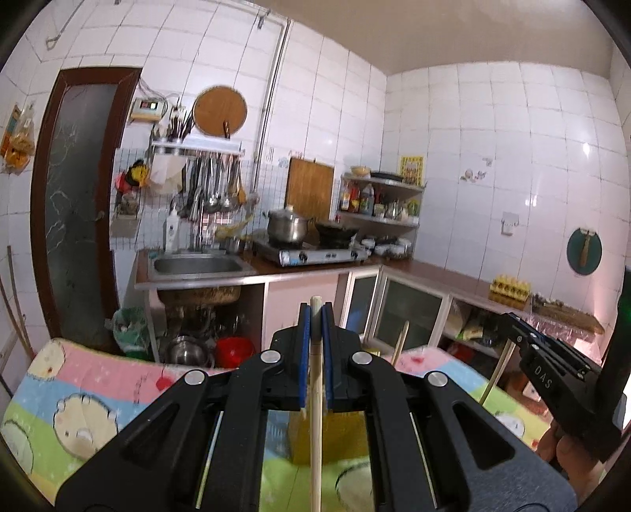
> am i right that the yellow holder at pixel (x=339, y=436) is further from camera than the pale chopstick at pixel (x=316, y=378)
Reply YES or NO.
YES.
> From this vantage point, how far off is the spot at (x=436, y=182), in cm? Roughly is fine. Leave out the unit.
190
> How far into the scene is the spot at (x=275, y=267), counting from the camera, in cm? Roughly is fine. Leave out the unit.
129
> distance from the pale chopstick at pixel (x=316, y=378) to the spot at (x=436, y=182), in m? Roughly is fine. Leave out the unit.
2.19
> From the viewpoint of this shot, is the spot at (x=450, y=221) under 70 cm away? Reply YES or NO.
NO.
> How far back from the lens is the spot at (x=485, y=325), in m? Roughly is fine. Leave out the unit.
1.31
